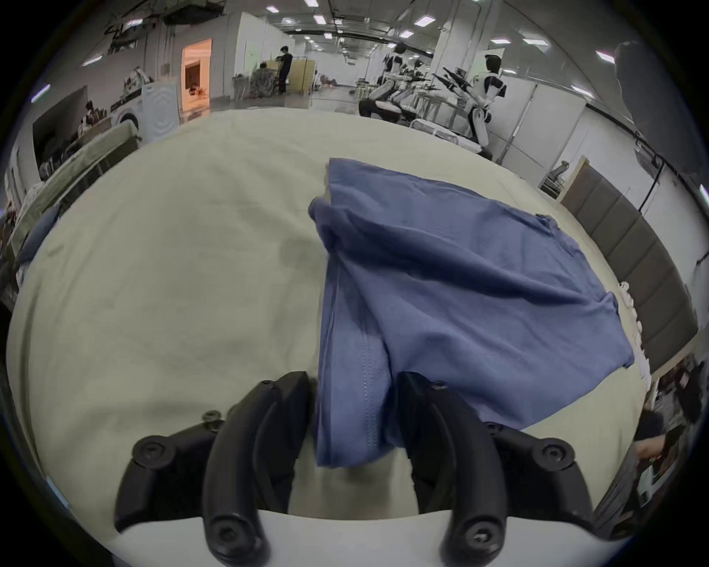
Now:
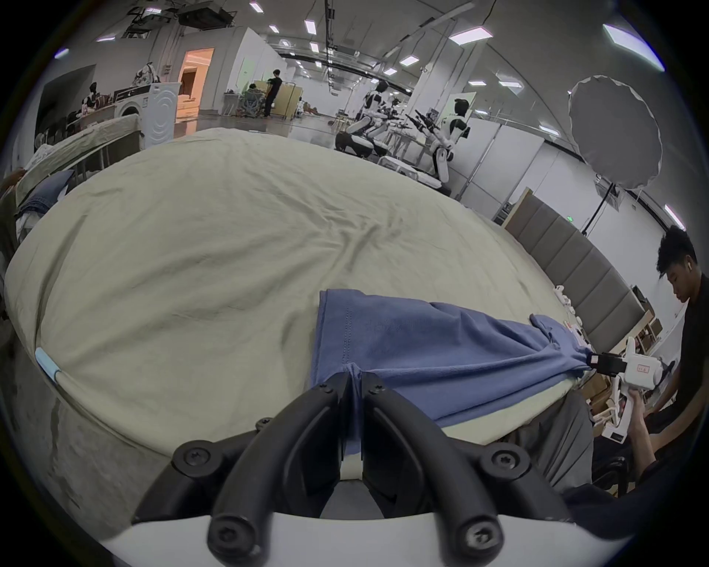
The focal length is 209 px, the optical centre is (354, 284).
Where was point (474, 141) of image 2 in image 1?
[510, 101]
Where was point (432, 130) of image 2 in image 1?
[465, 88]
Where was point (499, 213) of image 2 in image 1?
[545, 181]
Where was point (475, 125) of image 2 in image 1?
[510, 84]
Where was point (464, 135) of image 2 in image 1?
[501, 94]
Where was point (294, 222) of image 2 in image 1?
[253, 280]
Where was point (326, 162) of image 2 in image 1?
[341, 130]
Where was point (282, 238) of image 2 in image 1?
[219, 345]
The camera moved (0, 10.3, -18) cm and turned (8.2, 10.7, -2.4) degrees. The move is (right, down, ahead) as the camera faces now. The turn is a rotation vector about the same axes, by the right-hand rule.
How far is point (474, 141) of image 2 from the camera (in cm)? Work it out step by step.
Same point in image 1: (510, 101)
Lens distortion: too large to triangulate
Estimated depth ≈ 286.4 cm
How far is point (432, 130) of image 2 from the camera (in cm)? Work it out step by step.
Same point in image 1: (465, 88)
Lens distortion: too large to triangulate
Estimated depth ≈ 190.4 cm
